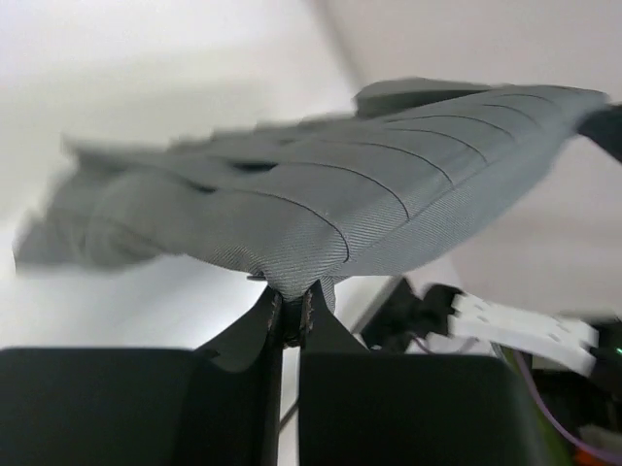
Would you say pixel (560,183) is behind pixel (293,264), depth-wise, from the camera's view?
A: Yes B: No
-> A
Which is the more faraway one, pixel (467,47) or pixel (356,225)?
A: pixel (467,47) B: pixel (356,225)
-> A
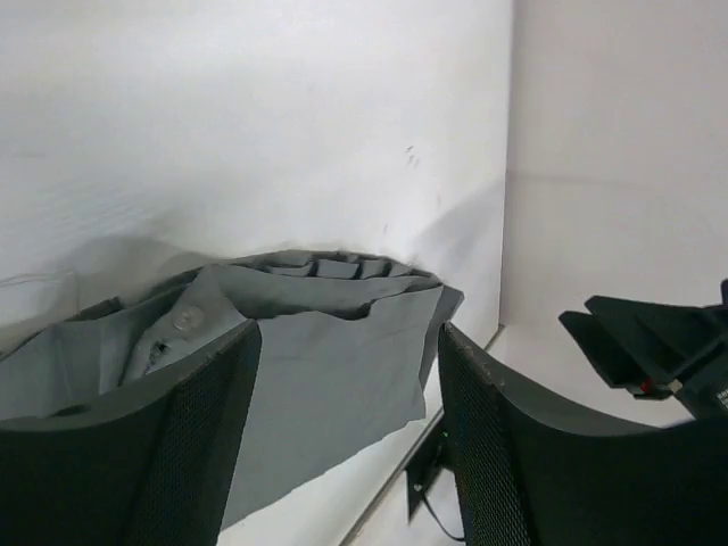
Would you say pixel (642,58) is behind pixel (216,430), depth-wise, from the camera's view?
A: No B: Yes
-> B
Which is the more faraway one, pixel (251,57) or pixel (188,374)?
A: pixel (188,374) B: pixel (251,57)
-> B
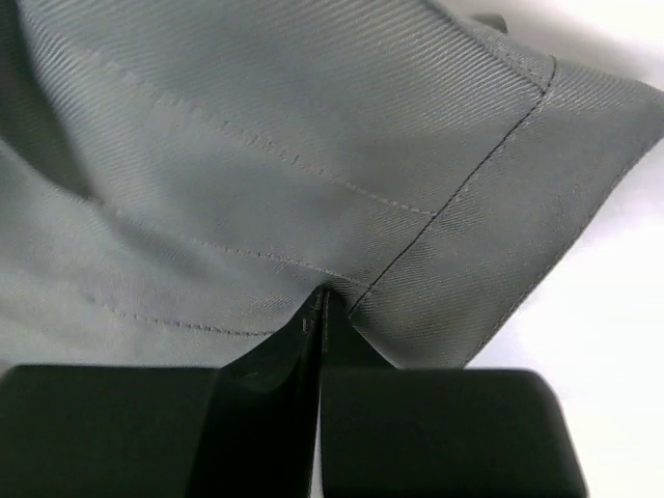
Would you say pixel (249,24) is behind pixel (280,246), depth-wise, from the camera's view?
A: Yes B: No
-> B
